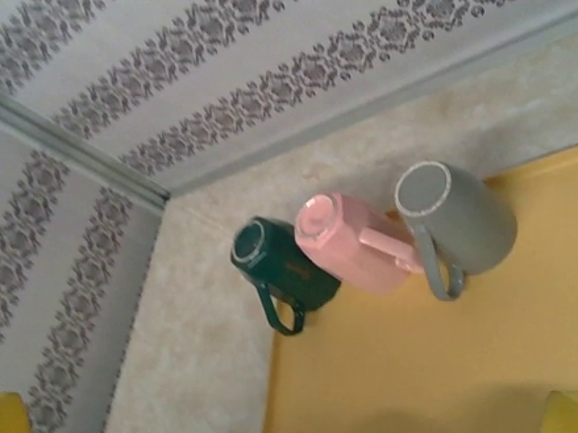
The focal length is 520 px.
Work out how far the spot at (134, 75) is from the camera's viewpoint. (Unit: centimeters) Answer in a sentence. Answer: The camera is separated from the spot at (134, 75) by 74 centimeters.
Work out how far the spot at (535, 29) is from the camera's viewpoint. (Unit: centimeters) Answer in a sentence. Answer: The camera is separated from the spot at (535, 29) by 57 centimeters.
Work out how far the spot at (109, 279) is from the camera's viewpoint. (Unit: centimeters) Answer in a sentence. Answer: The camera is separated from the spot at (109, 279) by 91 centimeters.
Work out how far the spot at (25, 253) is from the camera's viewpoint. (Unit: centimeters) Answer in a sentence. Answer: The camera is separated from the spot at (25, 253) by 81 centimeters.
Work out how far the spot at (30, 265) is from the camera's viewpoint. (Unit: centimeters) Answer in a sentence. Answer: The camera is separated from the spot at (30, 265) by 81 centimeters.
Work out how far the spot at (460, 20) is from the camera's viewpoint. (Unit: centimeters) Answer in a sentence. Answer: The camera is separated from the spot at (460, 20) by 59 centimeters.
